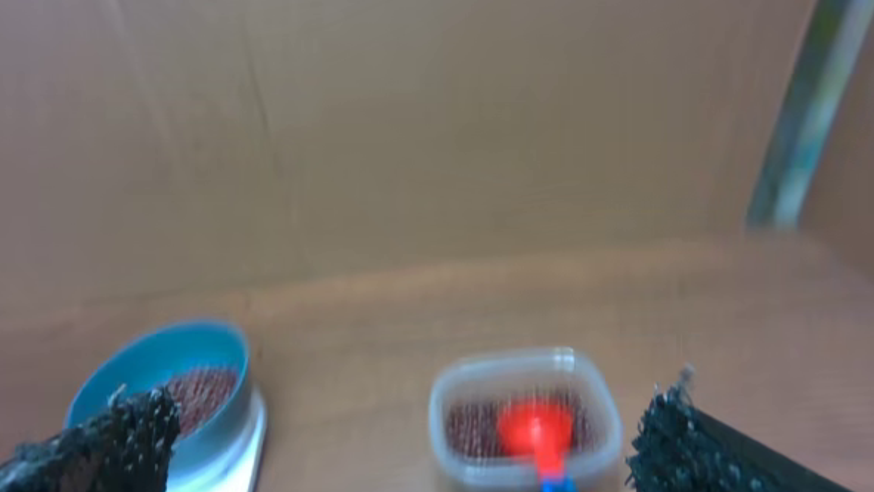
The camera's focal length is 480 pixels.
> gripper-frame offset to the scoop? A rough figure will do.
right: 11 centimetres, down: 25 centimetres, forward: 25 centimetres
